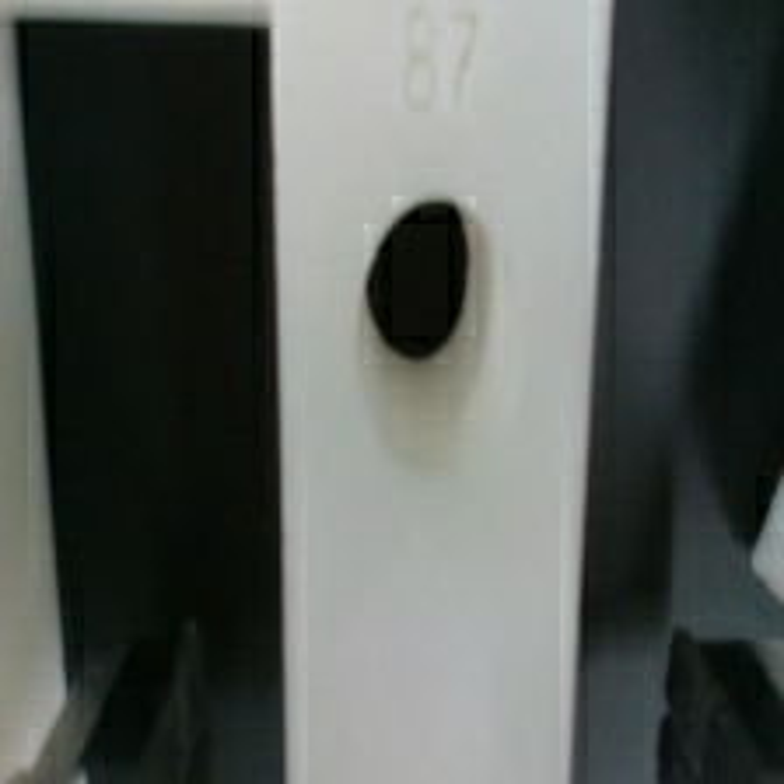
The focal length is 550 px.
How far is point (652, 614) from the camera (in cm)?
9.0
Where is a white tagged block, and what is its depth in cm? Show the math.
Position in the image: (435, 509)
Edges: (281, 392), (586, 392)
Size in pixels = 586 - 281 = 305 px
Real size ≈ 3.0 cm
Distance = focal length · real size / size in pixels = 550 · 3.0 / 305 = 5.4 cm
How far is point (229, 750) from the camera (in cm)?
9.0
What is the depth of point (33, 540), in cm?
8.3
